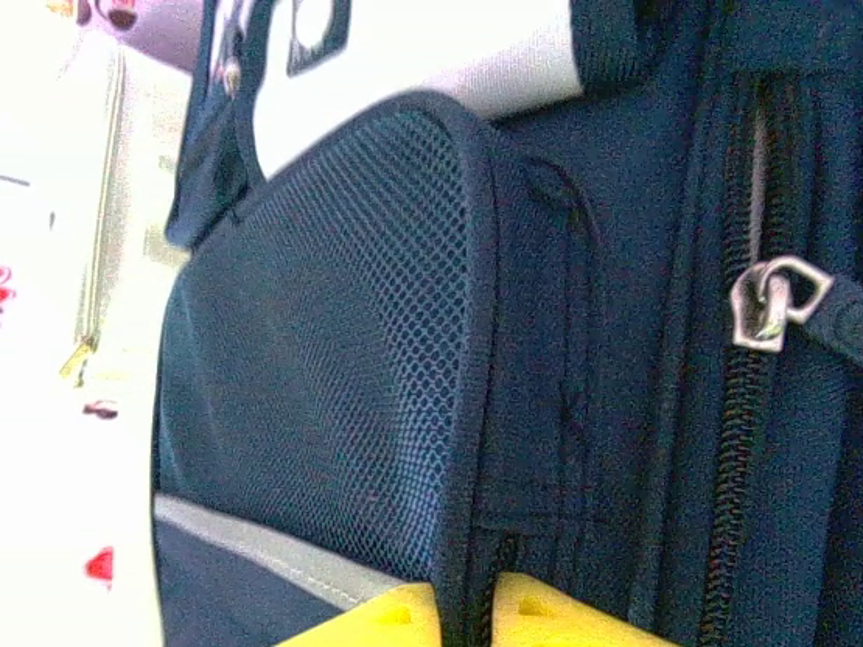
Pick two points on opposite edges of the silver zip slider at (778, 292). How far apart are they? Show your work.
Physical size ≈ 1.7 cm
Opposite edges: (740, 346), (801, 260)
Size in pixels = √((801 − 740)² + (346 − 260)²) = 105 px
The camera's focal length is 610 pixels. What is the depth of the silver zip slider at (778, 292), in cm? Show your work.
Distance from the camera = focal length × physical size / size in pixels = 610 × 1.7 / 105 = 9.9 cm
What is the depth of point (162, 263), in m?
0.41
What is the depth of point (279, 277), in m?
0.14
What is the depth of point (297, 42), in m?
0.17
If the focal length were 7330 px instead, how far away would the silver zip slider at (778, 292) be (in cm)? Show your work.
Distance from the camera = focal length × physical size / size in pixels = 7330 × 1.7 / 105 = 118.7 cm
